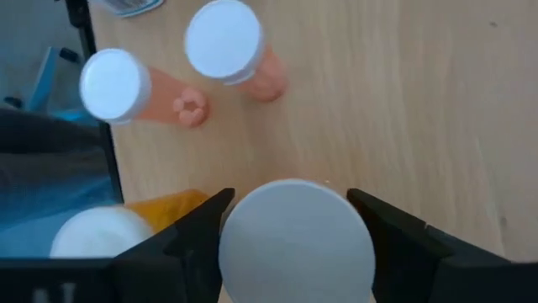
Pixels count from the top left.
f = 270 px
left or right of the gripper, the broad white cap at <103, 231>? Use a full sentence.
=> Relative to the end effector, the broad white cap at <103, 231> falls on the left.
